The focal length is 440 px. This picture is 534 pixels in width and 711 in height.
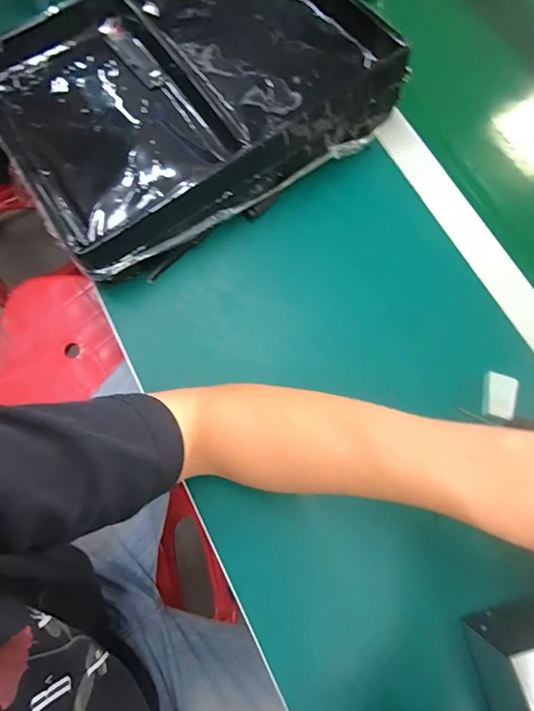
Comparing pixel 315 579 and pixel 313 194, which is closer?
pixel 315 579

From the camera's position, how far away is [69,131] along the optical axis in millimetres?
450

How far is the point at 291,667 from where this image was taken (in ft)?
1.23

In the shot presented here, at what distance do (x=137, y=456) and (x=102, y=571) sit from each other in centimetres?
35.2

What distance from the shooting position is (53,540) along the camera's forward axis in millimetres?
254

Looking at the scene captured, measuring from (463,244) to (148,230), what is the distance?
31.5cm

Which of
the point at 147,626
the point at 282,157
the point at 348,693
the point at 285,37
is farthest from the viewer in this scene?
the point at 147,626

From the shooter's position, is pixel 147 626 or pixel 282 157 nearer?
pixel 282 157

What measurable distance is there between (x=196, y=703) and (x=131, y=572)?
16.4cm

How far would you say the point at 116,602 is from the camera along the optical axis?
1.686 feet

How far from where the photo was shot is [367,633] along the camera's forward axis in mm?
377

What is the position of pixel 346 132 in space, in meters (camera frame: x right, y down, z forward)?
(0.081, -0.229, 0.443)

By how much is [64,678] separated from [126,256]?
31.7cm

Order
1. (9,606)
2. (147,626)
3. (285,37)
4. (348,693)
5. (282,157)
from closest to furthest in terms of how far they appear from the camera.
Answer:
1. (9,606)
2. (348,693)
3. (282,157)
4. (285,37)
5. (147,626)

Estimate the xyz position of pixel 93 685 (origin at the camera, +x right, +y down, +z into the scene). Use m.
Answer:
(-0.110, 0.209, 0.281)

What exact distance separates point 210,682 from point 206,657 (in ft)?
0.08

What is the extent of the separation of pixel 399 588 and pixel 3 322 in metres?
0.69

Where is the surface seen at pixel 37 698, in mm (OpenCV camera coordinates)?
(-127, 189, 244)

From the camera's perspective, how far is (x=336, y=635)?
0.38 meters

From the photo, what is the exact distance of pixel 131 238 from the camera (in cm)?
39.2

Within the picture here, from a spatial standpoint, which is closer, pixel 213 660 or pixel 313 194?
pixel 313 194

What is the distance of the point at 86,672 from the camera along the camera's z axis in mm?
278

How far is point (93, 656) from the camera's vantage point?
11.28 inches
